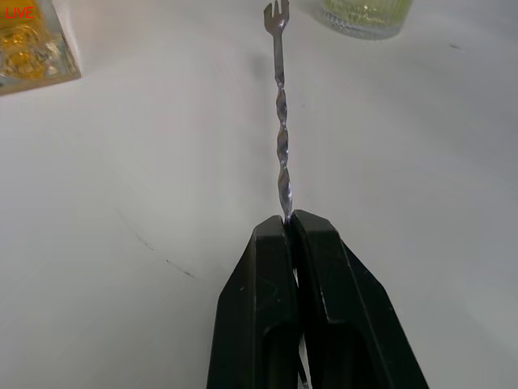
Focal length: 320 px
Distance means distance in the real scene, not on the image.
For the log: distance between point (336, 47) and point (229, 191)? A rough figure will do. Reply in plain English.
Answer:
Roughly 0.15m in a straight line.
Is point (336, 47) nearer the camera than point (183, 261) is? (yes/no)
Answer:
No
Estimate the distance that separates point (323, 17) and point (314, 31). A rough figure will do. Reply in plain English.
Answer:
Close to 0.02m.
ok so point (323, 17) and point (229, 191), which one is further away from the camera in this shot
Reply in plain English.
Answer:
The more distant is point (323, 17).
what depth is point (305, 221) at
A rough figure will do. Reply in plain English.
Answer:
That's 0.08m.
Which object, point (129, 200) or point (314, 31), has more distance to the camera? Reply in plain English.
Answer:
Point (314, 31) is the more distant one.
